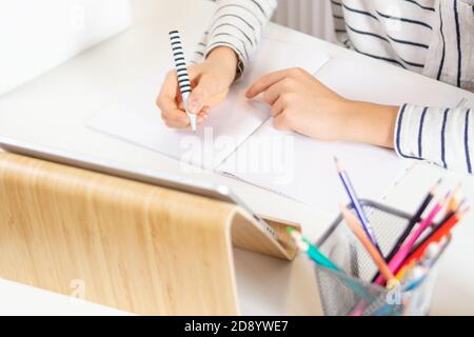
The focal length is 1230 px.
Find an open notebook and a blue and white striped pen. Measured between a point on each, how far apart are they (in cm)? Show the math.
Open notebook: pixel (270, 146), depth ≈ 133.7 cm
Blue and white striped pen: pixel (182, 74), depth ≈ 136.9 cm
Gap in the image plane ≈ 12.6 cm
Depth gap = 136.9 - 133.7 = 3.2 cm
Straight-line distance = sqrt(gap in the image plane^2 + depth gap^2) = sqrt(12.6^2 + 3.2^2) = 13.0 cm
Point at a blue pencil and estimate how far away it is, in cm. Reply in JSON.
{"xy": [356, 204], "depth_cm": 111.1}
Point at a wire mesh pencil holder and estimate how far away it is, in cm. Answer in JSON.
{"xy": [363, 270], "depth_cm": 114.1}
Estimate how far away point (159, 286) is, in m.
1.119
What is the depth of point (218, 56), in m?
1.469
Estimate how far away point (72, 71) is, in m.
1.531
